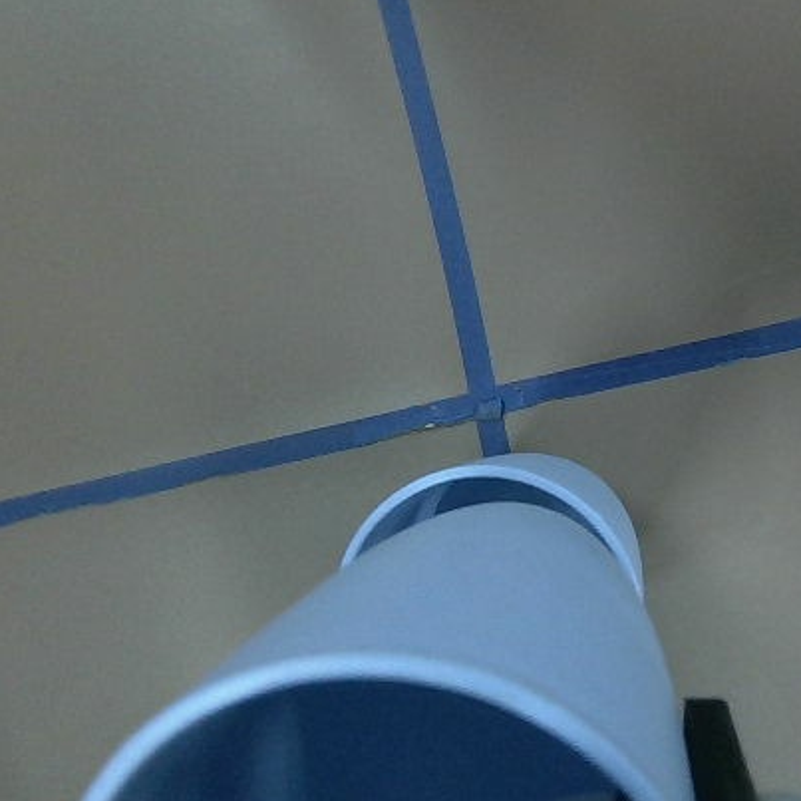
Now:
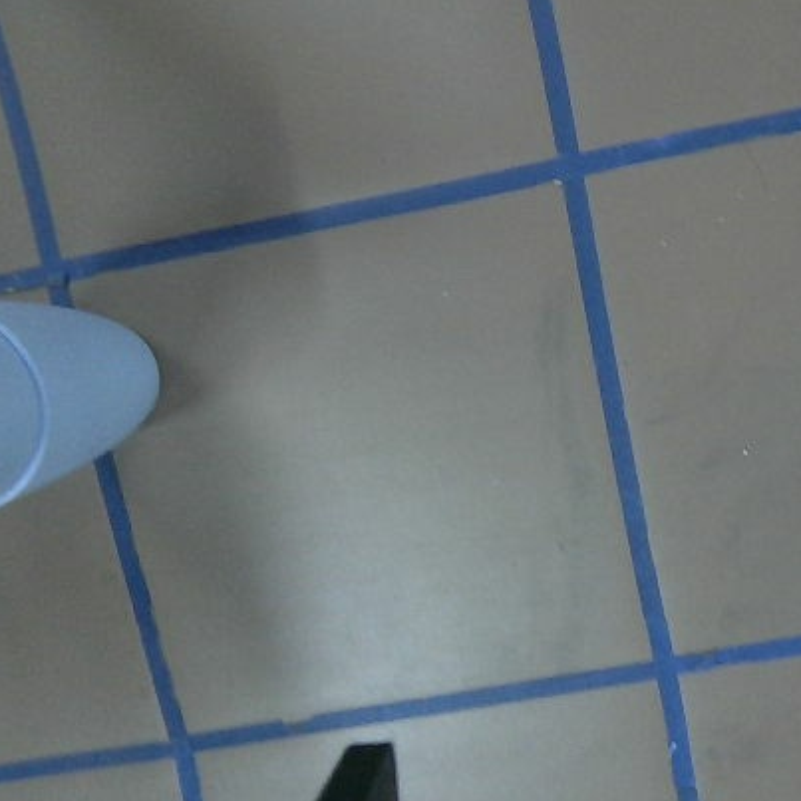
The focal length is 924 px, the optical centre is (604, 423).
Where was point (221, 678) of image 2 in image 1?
out of view
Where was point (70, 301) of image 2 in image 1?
[505, 438]
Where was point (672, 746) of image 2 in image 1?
out of view
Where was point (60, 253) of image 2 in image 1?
[494, 379]
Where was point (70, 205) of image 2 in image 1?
[511, 317]
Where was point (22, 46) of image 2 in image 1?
[458, 119]
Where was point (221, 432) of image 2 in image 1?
[699, 606]
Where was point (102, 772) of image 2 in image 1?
out of view
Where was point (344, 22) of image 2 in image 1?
out of view
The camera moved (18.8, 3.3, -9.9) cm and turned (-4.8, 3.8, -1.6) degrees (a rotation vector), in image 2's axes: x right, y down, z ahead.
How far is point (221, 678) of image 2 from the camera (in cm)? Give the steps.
Same point in image 1: out of view, so can't triangulate
Depth: about 45.2 cm
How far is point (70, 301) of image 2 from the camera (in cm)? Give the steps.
Same point in image 1: (505, 438)
Lens distortion: small
Corrected for the turn = (505, 438) rotated by (4.8, -3.8, 1.6) degrees = (443, 357)
Parallax in x = 443 - 70 = 373 px
Pixels from centre = 443 - 604 = -161 px
Depth = (focal length * move right - pixels from centre * move ahead) / parallax = (924 * 18.8 - (-161) * (-9.9)) / 373 = (17371.2 - 1593.9) / 373 = 15777.3 / 373 = 42.3 cm
